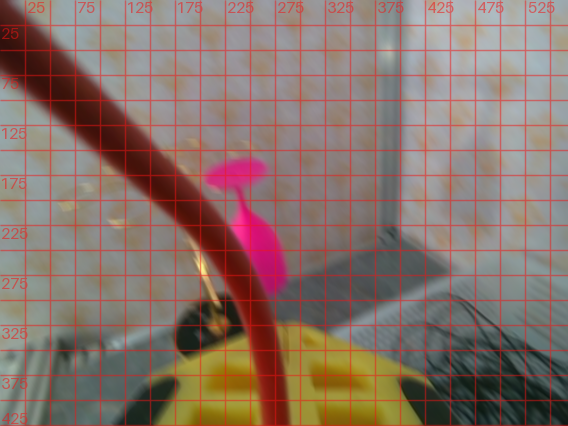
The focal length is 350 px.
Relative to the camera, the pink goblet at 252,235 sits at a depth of four hundred twenty-nine millimetres.
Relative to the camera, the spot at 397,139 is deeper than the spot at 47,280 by one hundred thirty-eight millimetres.
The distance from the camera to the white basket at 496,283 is five hundred fifteen millimetres.
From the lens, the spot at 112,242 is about six hundred five millimetres away.
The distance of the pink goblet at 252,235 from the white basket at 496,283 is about three hundred seventy-five millimetres.
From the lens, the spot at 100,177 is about five hundred fifty-five millimetres away.
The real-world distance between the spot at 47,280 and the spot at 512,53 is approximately seven hundred ninety-nine millimetres.
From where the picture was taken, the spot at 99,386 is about five hundred thirty-three millimetres away.
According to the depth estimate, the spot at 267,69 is five hundred eighty-eight millimetres from the camera.
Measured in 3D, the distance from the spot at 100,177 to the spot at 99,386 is three hundred twenty-six millimetres.
